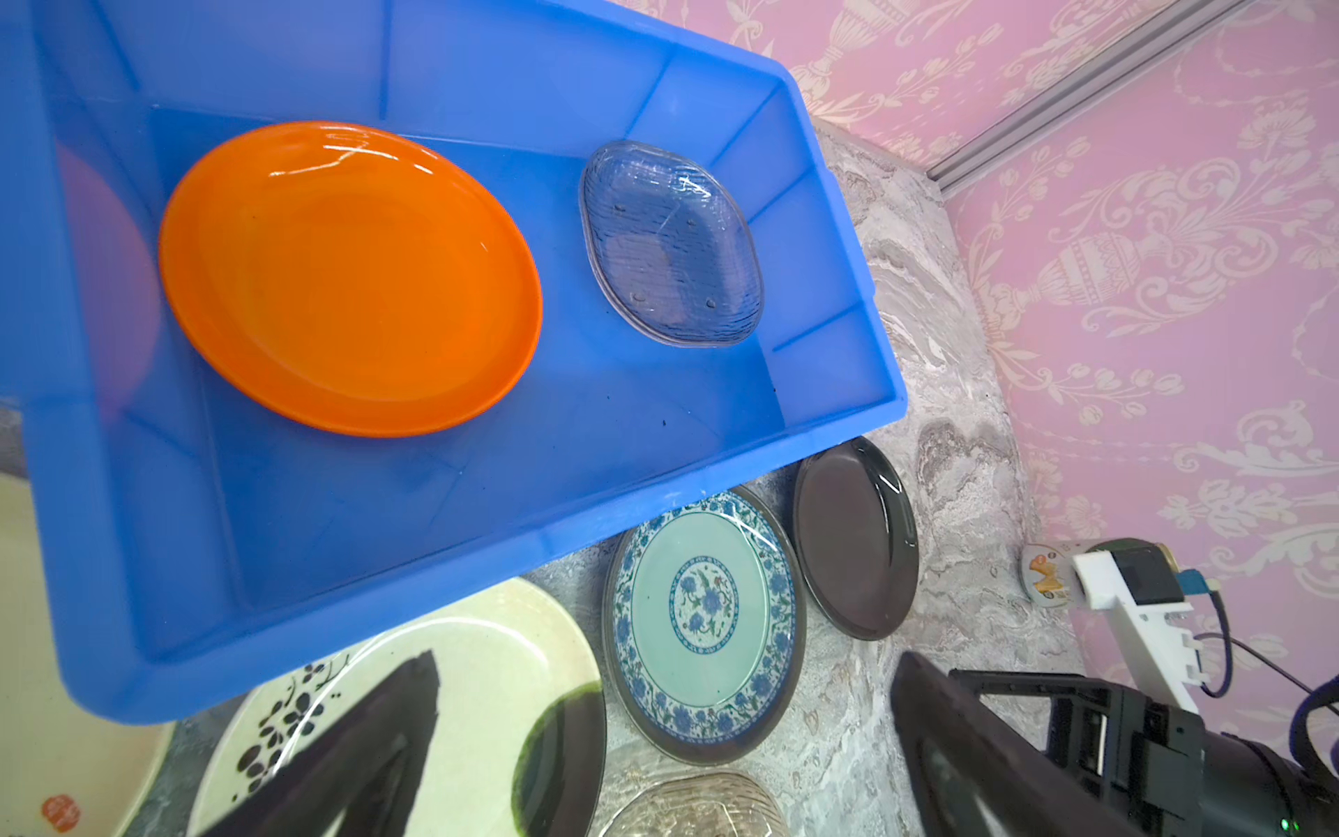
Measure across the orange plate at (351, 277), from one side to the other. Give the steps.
True size ≈ 14.2 cm
Edge pixels: (294, 419), (406, 139)
Apparent size = √((406 - 294)² + (419 - 139)²) = 302 px
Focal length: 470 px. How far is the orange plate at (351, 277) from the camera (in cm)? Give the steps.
Distance = focal length × true size / apparent size = 470 × 14.2 / 302 = 22.1 cm
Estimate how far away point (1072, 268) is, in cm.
60.1
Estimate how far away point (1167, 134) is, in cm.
52.9
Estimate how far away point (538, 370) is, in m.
0.273
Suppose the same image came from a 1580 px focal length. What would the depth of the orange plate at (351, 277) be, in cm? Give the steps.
Distance = focal length × true size / apparent size = 1580 × 14.2 / 302 = 74.3 cm
